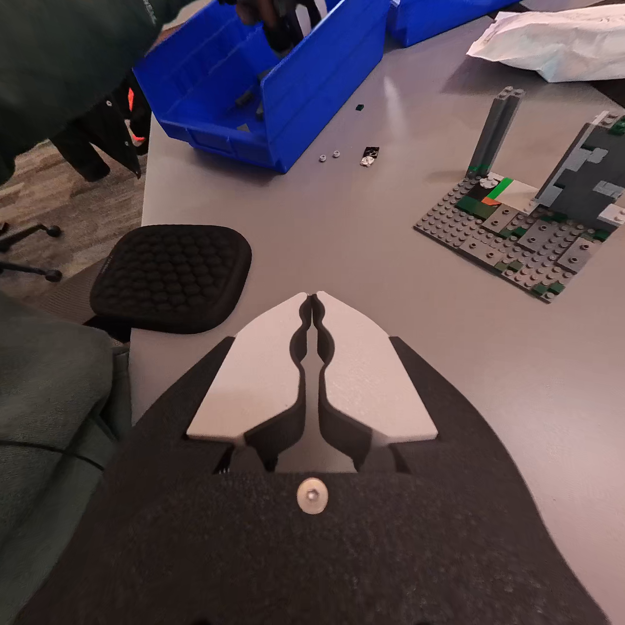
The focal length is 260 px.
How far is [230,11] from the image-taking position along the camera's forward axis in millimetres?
375

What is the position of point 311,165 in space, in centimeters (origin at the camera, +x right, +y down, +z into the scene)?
(-0.2, -18.5, 33.1)

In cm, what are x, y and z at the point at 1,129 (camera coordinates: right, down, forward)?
(-30.0, -17.6, 25.2)

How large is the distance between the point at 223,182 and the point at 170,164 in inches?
4.49

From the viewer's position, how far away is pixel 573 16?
1.058ft

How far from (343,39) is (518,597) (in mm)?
442

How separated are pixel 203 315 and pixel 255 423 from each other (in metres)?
0.204

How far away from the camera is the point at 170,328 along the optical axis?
0.259 meters

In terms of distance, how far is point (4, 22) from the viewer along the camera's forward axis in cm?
22.4

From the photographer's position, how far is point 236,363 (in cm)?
8.4

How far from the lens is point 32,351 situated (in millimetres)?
191

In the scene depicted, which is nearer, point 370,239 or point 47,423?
point 47,423

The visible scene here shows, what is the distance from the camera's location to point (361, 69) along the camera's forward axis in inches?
14.36

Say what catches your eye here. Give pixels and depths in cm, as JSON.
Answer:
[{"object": "blue bin", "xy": [304, 84], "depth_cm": 28.2}, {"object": "grey table", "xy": [372, 270], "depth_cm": 25.0}, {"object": "partly built grey lego model", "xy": [541, 209], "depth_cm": 23.5}, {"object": "white paper bag", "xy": [558, 44], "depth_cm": 26.9}]

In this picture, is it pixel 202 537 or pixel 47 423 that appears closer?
pixel 202 537

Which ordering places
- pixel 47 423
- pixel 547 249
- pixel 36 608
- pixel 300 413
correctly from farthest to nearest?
pixel 547 249 → pixel 47 423 → pixel 300 413 → pixel 36 608

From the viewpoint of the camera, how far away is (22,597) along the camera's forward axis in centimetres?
13.0
